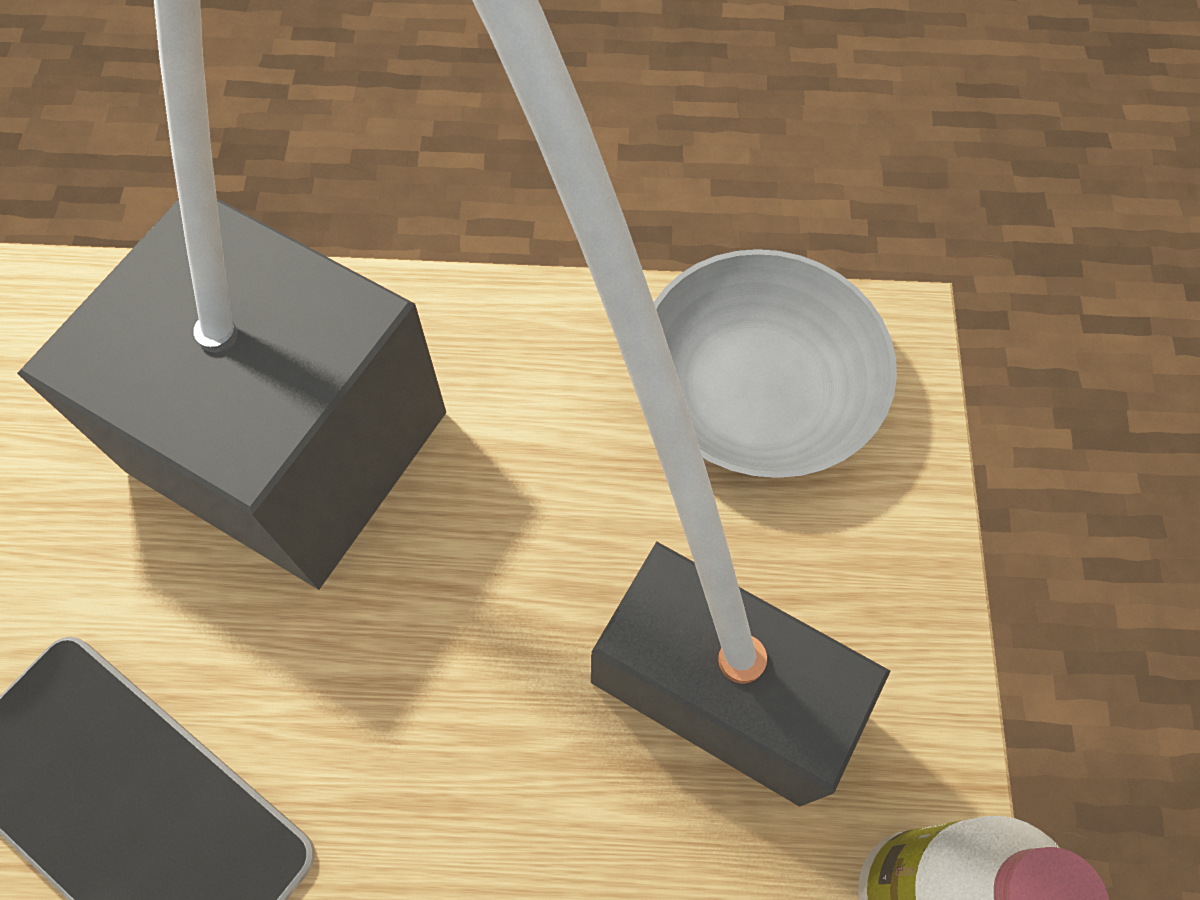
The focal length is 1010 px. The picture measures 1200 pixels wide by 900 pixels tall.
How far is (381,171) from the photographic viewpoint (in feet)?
4.81

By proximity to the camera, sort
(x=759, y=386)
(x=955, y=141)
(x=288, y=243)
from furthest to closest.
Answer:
1. (x=955, y=141)
2. (x=759, y=386)
3. (x=288, y=243)

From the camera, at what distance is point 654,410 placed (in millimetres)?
273

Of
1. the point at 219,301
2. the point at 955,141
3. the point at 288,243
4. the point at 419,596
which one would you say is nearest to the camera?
the point at 219,301

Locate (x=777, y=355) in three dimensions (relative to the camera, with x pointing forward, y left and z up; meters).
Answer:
(0.526, -0.092, 0.049)

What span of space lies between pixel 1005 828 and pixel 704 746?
0.14 meters

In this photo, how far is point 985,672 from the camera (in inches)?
18.31

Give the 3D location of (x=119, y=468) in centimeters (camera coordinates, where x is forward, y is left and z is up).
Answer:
(50.0, 23.8, -0.9)

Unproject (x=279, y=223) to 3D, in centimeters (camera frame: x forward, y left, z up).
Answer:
(142.8, 45.4, 32.1)

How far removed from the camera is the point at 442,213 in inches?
56.66

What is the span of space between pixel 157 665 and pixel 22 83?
4.643ft

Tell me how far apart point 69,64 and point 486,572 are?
57.19 inches

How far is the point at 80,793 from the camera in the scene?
0.43 metres

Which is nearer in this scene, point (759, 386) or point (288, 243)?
point (288, 243)

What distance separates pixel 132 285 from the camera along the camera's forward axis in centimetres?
41.6

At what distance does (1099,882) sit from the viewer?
0.30 metres

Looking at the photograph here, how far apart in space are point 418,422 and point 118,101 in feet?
4.30

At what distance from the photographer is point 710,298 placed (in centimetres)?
52.4

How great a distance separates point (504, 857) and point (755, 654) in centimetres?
14.5

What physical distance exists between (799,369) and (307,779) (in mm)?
308

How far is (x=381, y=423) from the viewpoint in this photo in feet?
1.46

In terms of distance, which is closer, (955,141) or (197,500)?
(197,500)

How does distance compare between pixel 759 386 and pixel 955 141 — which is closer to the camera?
pixel 759 386
